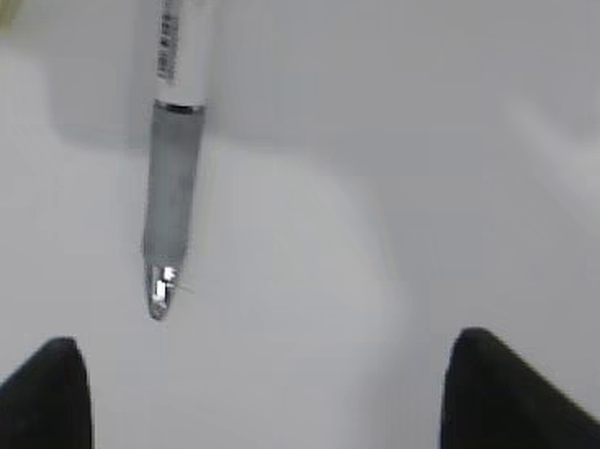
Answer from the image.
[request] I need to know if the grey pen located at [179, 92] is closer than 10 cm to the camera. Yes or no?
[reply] no
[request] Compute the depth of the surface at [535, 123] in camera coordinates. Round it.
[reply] Around 18 cm.
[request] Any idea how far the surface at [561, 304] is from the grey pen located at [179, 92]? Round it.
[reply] Best guess: 10 cm.
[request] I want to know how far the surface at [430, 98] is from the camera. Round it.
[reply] Looks like 18 cm.
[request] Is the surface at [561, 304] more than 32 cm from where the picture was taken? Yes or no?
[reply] no
